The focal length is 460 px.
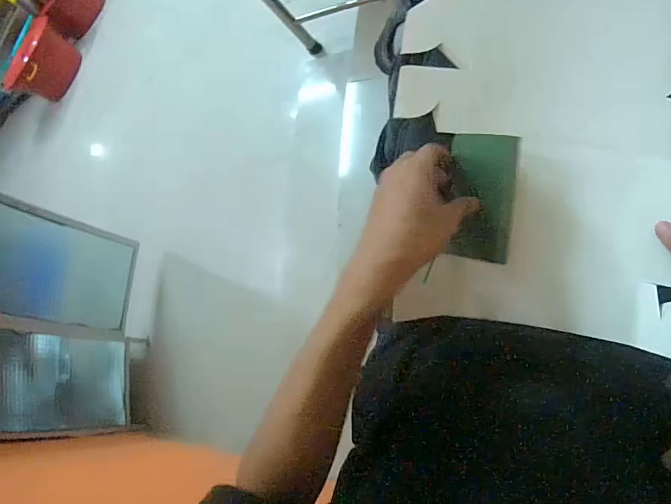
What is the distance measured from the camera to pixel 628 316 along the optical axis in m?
0.34

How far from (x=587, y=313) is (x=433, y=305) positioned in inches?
5.60

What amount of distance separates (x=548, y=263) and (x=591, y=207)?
6.4 cm

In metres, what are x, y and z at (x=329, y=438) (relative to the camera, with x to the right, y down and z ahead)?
(-0.011, 0.143, 0.339)

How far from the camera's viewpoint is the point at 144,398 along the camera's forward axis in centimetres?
149.3

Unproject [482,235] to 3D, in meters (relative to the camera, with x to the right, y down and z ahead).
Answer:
(0.123, -0.015, 0.372)

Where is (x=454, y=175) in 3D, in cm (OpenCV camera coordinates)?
(10.1, -6.7, 38.4)

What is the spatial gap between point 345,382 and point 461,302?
0.474ft

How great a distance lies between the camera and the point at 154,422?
145.8 centimetres

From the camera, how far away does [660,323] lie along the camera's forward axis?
311 mm

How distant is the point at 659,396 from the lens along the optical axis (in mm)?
332

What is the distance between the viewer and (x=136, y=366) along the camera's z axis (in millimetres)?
1517

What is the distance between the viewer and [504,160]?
1.158ft

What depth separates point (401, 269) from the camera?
308 mm

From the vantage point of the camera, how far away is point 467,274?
405 mm
